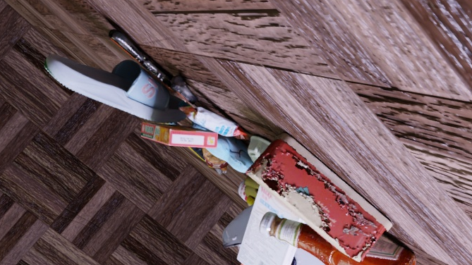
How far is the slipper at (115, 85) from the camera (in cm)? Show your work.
Opposite edges: (45, 59), (186, 116)
Physical size across the view ~ 24.5 cm
Apparent size = sqrt((186 - 45)**2 + (116 - 59)**2) = 152 px
Focal length ~ 650 px
Depth = focal length * physical size / apparent size = 650 * 24.5 / 152 = 104.8 cm
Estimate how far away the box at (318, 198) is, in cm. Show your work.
Opposite edges: (262, 151), (374, 244)
Physical size across the view ~ 17.4 cm
Apparent size = sqrt((374 - 262)**2 + (244 - 151)**2) = 146 px
Depth = focal length * physical size / apparent size = 650 * 17.4 / 146 = 77.5 cm
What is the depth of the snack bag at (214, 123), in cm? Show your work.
Opposite edges: (179, 107), (249, 138)
Physical size across the view ~ 11.2 cm
Apparent size = sqrt((249 - 179)**2 + (138 - 107)**2) = 77 px
Depth = focal length * physical size / apparent size = 650 * 11.2 / 77 = 94.5 cm
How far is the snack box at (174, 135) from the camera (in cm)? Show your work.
Opposite edges: (140, 131), (217, 142)
Physical size across the view ~ 12.3 cm
Apparent size = sqrt((217 - 140)**2 + (142 - 131)**2) = 78 px
Depth = focal length * physical size / apparent size = 650 * 12.3 / 78 = 102.5 cm
